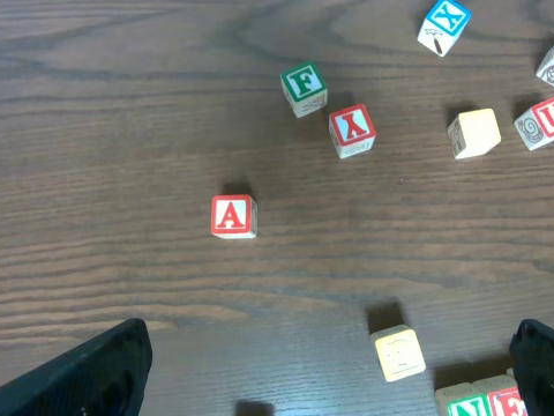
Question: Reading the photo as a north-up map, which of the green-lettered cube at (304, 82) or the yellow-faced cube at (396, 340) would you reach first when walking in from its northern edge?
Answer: the green-lettered cube

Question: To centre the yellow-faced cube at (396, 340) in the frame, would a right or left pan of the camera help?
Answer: right

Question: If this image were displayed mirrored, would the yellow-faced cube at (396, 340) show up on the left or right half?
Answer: left

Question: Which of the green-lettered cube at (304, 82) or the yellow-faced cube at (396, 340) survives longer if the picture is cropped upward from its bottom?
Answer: the green-lettered cube

